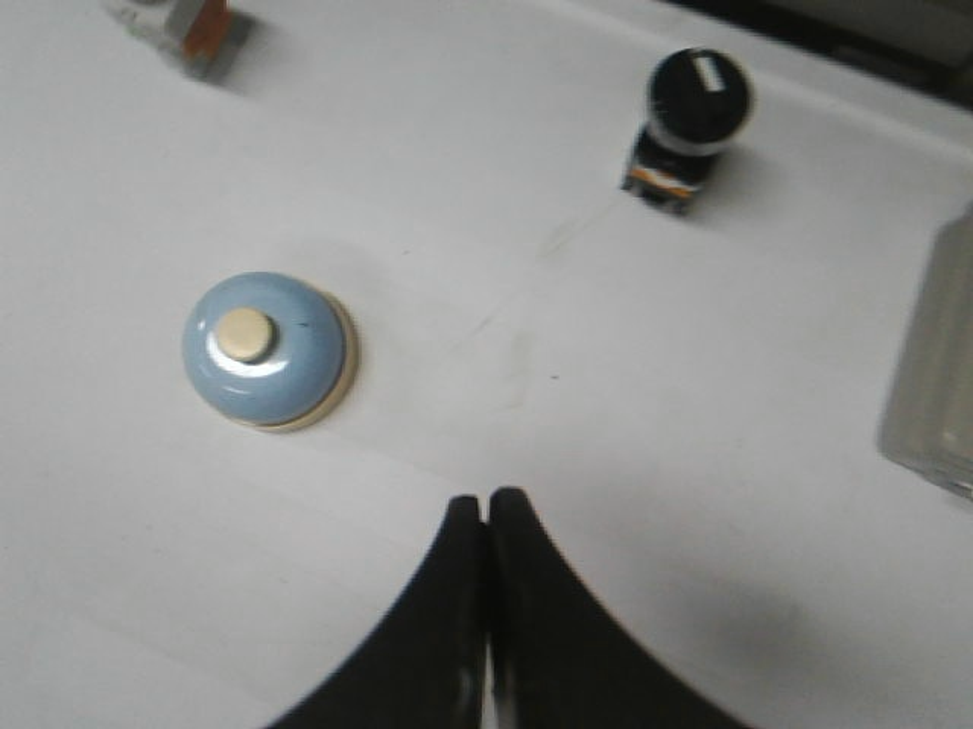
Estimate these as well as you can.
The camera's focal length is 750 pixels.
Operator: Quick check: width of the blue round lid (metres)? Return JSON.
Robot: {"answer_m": 0.06}
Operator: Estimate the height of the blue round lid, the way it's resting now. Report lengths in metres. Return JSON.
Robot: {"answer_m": 0.04}
